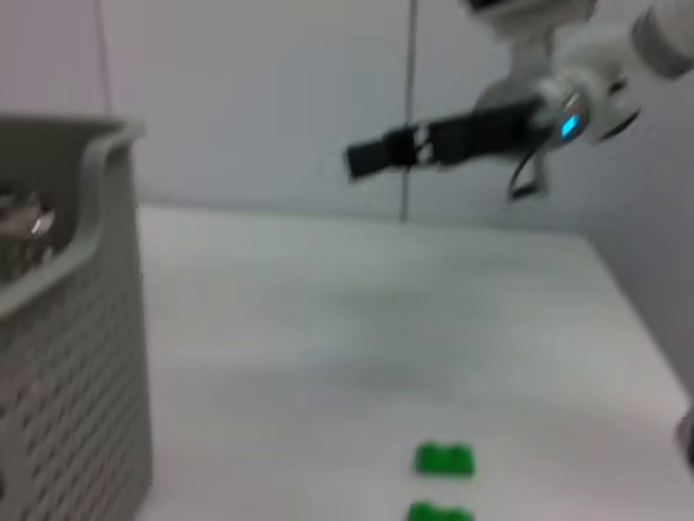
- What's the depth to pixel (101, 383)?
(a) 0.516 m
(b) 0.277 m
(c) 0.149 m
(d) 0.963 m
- b
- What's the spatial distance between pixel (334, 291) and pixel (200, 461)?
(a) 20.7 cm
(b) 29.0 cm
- b
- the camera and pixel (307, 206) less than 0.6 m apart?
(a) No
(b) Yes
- a
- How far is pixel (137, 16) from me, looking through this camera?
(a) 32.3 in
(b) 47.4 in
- a
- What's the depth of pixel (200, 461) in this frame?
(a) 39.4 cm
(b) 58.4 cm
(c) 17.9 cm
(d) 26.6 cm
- a
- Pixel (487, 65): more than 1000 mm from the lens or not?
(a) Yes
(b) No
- b
